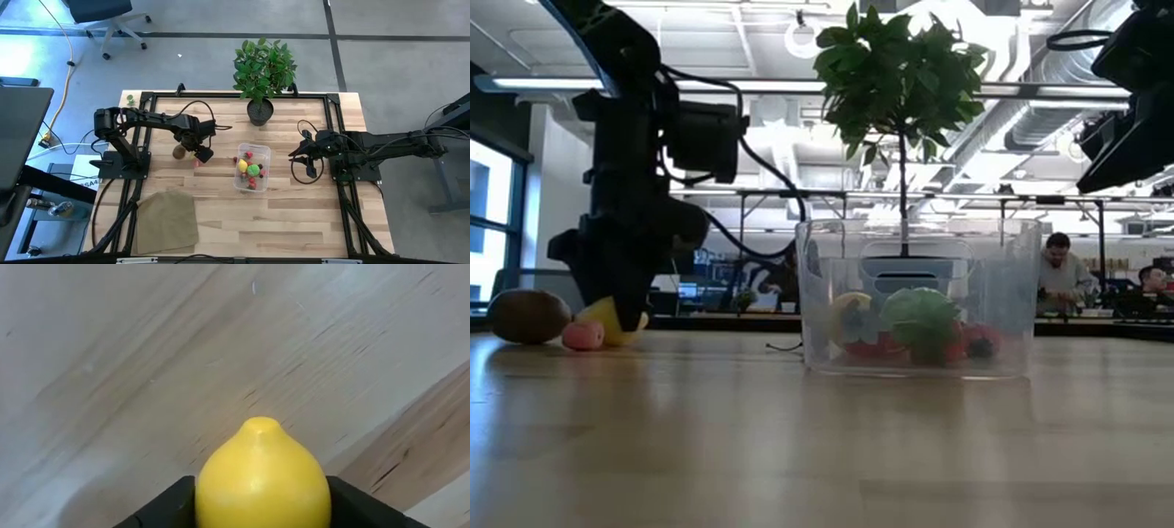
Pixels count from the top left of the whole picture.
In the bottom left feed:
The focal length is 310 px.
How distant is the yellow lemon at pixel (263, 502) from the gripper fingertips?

2.6 cm

